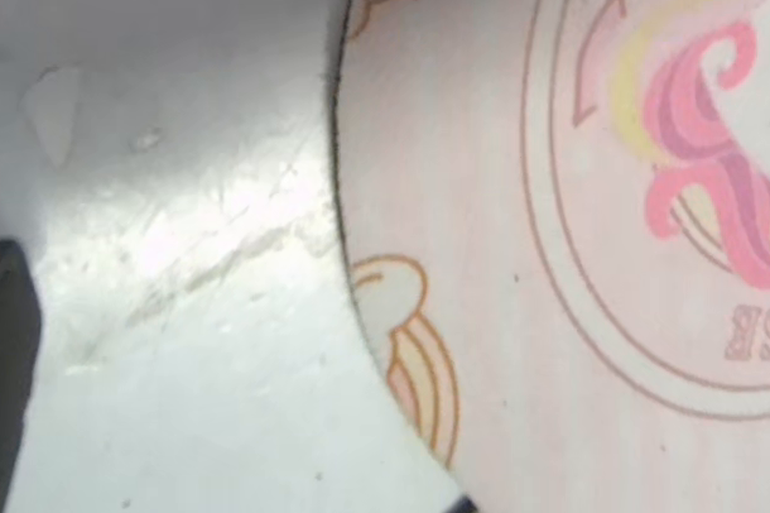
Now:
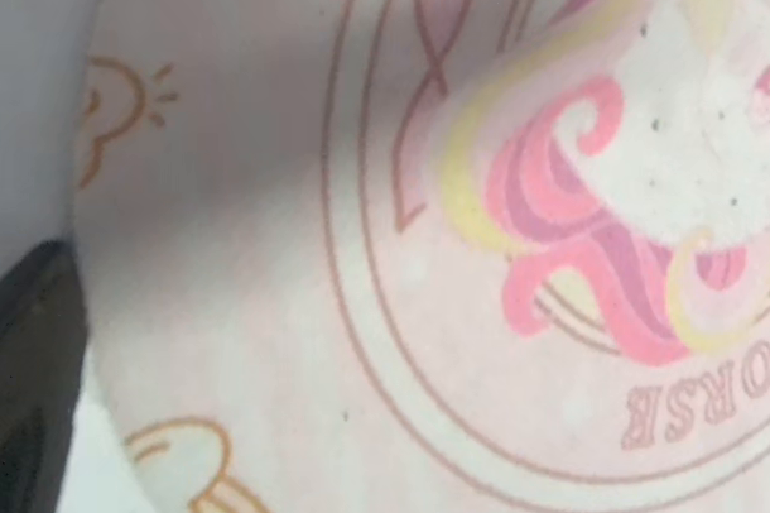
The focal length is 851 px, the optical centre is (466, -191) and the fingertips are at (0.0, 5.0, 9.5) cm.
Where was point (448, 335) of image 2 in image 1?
[601, 225]
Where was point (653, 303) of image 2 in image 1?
[761, 232]
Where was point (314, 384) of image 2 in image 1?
[496, 245]
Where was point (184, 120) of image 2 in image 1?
out of view
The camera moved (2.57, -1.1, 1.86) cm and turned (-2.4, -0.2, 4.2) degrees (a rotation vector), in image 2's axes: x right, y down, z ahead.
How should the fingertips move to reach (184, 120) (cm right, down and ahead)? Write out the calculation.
Match in image 1: out of view, so can't triangulate
Estimated depth ≈ 9.6 cm
Right of the camera ≈ -3.2 cm
Down from the camera ≈ 3.3 cm
Offset = (right, down, depth) - fingertips = (-3.2, 3.3, 9.6) - (0.0, 5.0, 9.5) = (-3.2, -1.7, 0.1) cm
Between the fingers? maybe
